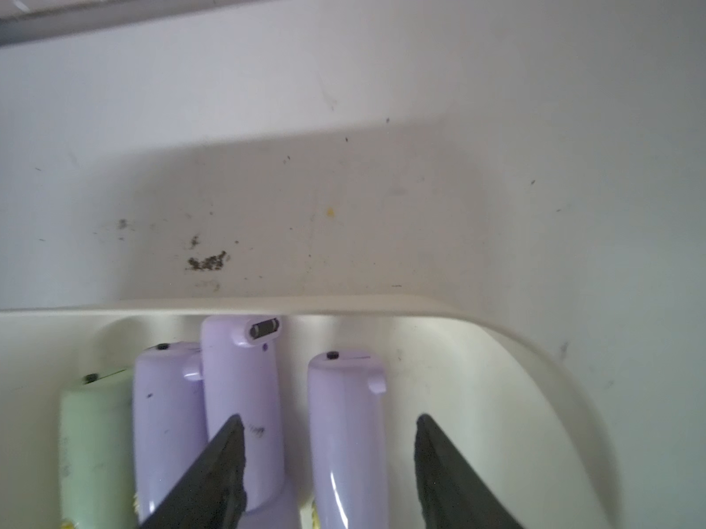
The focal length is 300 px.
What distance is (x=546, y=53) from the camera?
156 mm

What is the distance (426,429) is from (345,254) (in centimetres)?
9.6

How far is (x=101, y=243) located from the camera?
0.590 feet

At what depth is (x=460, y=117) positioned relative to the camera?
0.16 m

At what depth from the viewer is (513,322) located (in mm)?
161

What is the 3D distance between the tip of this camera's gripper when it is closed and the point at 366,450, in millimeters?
45

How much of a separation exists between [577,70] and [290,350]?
200mm

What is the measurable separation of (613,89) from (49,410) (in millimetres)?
329

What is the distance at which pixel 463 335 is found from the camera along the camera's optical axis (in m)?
0.16

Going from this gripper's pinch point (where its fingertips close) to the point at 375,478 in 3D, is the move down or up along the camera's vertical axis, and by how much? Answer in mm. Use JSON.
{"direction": "down", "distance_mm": 37}

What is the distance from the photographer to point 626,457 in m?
0.16

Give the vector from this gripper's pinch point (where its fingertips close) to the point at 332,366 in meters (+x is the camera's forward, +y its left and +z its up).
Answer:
(0.041, 0.003, 0.006)

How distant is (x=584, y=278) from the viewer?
15.8 cm

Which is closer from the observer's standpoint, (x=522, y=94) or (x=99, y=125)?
(x=522, y=94)

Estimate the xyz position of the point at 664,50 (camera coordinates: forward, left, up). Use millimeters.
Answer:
(152, -146, 94)

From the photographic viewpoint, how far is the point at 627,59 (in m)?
0.15

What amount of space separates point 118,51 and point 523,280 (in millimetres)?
271

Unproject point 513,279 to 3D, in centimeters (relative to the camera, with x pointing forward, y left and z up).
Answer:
(16.0, -8.2, -0.7)

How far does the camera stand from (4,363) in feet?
0.42

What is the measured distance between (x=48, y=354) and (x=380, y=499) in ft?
0.60

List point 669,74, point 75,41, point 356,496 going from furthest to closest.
1. point 75,41
2. point 669,74
3. point 356,496

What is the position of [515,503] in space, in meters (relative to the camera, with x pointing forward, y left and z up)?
(0.164, -0.084, -0.117)

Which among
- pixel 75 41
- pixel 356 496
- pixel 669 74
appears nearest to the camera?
pixel 356 496

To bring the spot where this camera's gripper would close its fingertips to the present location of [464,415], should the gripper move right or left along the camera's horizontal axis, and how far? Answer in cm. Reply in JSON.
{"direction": "right", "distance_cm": 6.6}

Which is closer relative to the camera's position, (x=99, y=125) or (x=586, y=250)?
(x=586, y=250)

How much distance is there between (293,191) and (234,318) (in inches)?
2.88

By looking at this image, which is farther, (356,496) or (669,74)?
(669,74)
